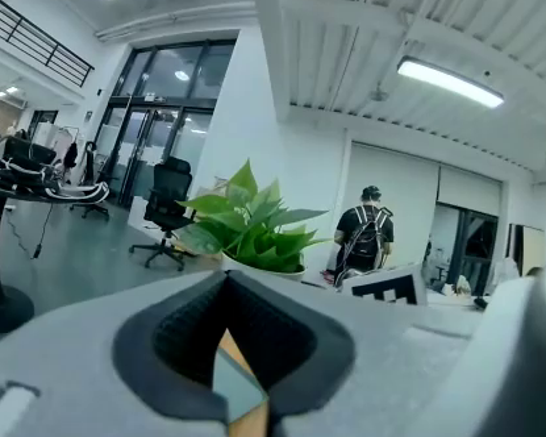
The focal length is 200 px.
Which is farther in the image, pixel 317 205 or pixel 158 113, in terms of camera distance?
pixel 158 113

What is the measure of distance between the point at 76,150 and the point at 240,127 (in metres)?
3.860

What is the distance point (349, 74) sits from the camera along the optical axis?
6.348 feet

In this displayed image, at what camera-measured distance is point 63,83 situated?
97.78 inches

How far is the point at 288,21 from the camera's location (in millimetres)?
1258

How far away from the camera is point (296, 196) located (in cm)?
303.4

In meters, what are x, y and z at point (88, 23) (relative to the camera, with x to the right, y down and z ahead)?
(-4.811, -5.188, 2.205)

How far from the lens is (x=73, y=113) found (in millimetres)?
3217

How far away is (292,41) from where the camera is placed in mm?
1535

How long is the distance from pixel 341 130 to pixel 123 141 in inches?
183.63

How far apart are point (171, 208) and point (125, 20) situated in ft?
19.349

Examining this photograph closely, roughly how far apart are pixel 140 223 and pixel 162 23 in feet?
15.671

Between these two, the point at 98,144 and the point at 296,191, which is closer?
the point at 296,191

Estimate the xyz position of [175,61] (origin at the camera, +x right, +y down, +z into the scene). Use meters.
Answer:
(-2.245, -3.797, 3.454)

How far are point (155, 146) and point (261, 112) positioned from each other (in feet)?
7.808

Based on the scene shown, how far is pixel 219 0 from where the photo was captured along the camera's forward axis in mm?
2646

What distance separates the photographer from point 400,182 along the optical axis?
308.3 cm

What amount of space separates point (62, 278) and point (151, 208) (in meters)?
1.162

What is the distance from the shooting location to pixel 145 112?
11.393ft

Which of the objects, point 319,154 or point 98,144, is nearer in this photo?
point 319,154

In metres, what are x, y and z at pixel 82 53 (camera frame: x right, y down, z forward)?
(-5.043, -4.340, 2.578)
